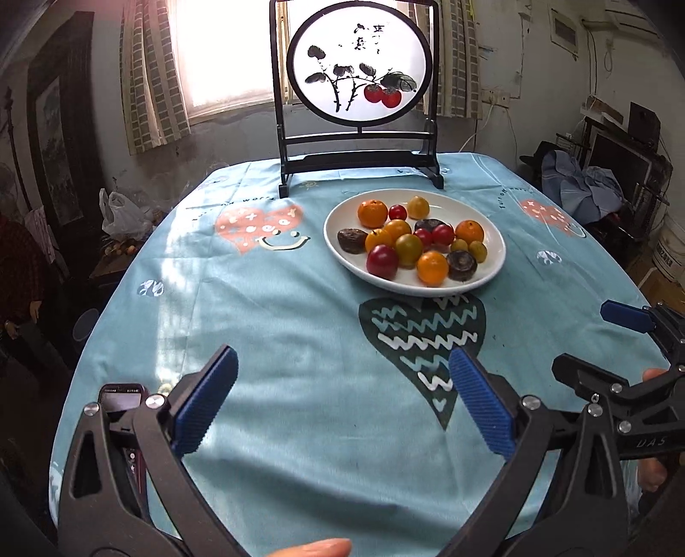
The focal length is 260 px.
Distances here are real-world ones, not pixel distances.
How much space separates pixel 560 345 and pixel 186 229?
58.9cm

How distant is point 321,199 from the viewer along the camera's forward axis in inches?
19.00

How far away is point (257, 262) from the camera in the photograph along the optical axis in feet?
1.15

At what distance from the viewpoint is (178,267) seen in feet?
1.12

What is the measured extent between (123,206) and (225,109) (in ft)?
2.05

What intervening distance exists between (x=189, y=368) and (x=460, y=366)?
0.832ft

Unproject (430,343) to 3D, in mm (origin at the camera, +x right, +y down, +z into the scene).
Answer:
(89, 73, 250)

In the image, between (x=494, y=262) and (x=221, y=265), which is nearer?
(x=494, y=262)

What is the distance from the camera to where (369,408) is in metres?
0.20

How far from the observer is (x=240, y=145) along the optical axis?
1062 mm

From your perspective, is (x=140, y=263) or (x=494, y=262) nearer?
(x=494, y=262)

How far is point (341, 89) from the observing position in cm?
46.6

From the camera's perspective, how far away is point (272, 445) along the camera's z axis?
176mm

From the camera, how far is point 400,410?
199mm

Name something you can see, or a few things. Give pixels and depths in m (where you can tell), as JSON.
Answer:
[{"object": "phone", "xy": [122, 396]}, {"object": "desk", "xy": [278, 326], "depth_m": 0.273}]

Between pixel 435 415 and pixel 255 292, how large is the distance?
24.0 centimetres

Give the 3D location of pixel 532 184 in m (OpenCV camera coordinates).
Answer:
(1.009, -0.465, 1.071)
